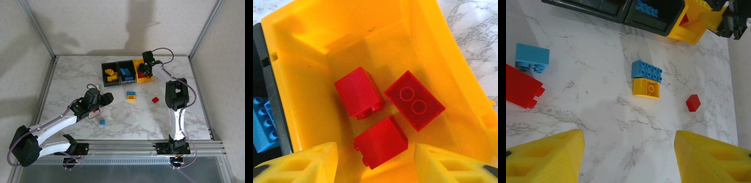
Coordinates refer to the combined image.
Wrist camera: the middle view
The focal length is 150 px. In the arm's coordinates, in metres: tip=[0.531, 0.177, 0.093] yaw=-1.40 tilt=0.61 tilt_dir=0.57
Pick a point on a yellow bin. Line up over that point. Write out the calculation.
Yellow bin: pixel (303, 68)
Going straight down, the gripper lands at: (388, 139)
Gap right in the image ≈ -0.069 m
Gap up in the image ≈ 0.060 m
Image right, in the arm's axes = (cos(yaw), sin(yaw)) = (cos(-1.40), sin(-1.40)) = (0.170, -0.985)
Image up, in the arm's axes = (-sin(yaw), cos(yaw)) = (0.985, 0.170)
Move = gap right * image right + gap up * image up = -0.069 * (0.170, -0.985) + 0.060 * (0.985, 0.170) = (0.047, 0.078) m
Goal = tip + move = (0.531, 0.177) + (0.047, 0.078) = (0.578, 0.255) m
Distance to move = sqrt(0.047^2 + 0.078^2) = 0.091 m
Lined up to begin with (within 0.02 m)? 0.091 >= 0.02, so no
